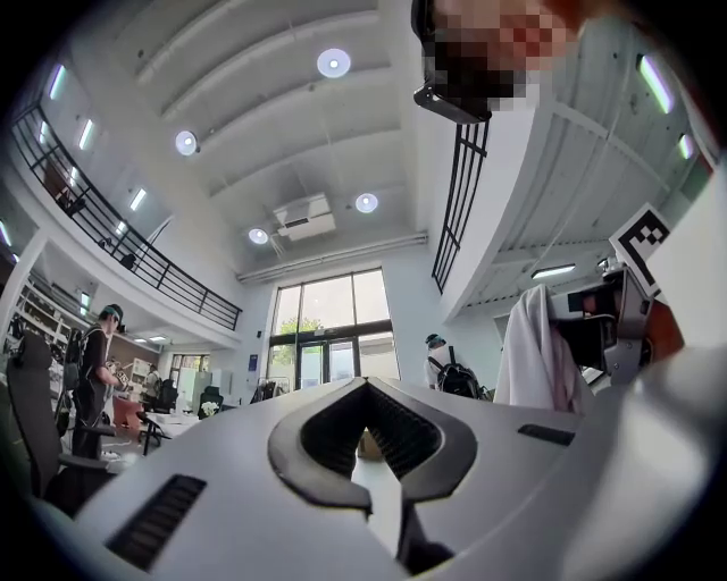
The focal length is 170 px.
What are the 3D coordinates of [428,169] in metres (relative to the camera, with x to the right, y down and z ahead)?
(1.487, -2.796, 3.273)

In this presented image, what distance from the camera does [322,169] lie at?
400.3 centimetres

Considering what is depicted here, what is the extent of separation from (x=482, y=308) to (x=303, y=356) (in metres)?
4.920

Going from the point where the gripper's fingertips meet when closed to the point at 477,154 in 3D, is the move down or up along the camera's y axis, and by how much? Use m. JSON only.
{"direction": "up", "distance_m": 1.876}

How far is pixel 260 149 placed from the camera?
3.322 m

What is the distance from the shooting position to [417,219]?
14.786 ft

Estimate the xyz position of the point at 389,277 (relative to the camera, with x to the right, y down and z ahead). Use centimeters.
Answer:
(73.9, -42.8, 487.7)

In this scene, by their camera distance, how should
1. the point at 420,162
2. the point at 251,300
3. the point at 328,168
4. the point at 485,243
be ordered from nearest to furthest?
the point at 485,243
the point at 420,162
the point at 328,168
the point at 251,300

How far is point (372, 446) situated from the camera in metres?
2.422

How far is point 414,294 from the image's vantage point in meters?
4.465

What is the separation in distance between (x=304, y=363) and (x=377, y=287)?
9.743ft

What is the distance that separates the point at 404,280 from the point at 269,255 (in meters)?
5.017

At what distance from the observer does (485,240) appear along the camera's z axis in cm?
188.5

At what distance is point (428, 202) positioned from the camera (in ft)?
13.113

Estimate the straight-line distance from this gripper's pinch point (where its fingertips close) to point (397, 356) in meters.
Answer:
4.070

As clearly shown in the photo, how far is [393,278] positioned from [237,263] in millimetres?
5462

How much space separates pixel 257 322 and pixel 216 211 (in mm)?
4000

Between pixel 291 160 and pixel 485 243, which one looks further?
pixel 291 160

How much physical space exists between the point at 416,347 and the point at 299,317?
11.283ft

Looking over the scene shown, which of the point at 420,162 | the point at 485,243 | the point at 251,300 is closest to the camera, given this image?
the point at 485,243

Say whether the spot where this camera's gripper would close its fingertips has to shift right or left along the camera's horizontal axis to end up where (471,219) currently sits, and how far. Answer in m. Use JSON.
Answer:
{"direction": "right", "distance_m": 1.558}

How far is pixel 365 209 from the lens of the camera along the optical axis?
4.091 metres

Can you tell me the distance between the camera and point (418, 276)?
15.432 feet

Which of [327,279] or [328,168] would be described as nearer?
[328,168]

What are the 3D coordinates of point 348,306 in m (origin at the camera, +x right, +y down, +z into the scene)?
(-0.435, 0.423, 4.885)

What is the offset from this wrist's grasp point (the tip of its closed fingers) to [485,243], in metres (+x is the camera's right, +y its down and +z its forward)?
(1.562, -0.684, 1.780)
